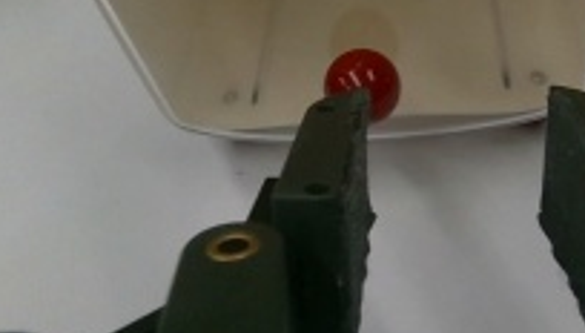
deeper object, the surface at (511,265) vs the surface at (24,190): surface at (24,190)
farther of the surface at (230,179) and the surface at (400,302): surface at (230,179)
depth at the surface at (497,81) (inches): 6.3
the surface at (483,279) distance to camera (inches): 6.5
real distance the surface at (230,179) to the surface at (483,279) (inches): 3.3
